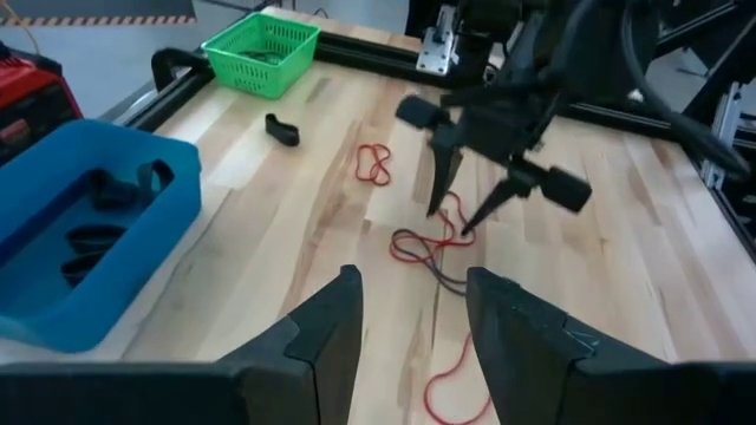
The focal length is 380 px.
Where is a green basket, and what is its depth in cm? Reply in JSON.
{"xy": [268, 37], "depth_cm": 60.9}
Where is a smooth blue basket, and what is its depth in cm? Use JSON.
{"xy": [59, 318], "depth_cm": 23.4}
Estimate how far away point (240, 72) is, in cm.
50.6
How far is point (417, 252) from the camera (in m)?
0.382
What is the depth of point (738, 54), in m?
0.511
